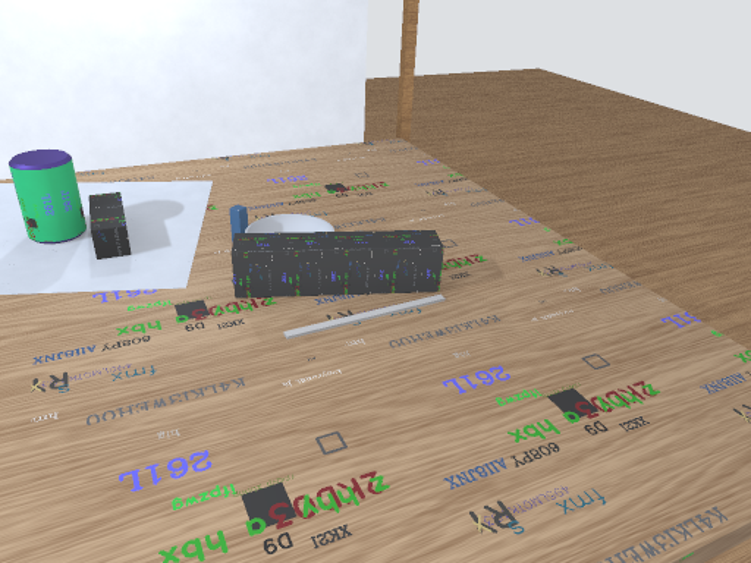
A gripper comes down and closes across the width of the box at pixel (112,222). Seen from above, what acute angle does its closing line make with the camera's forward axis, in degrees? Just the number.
67
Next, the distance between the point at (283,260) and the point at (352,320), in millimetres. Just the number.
107
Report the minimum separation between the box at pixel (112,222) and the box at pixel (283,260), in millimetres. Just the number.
158
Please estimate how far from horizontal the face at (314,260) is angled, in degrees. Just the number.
90
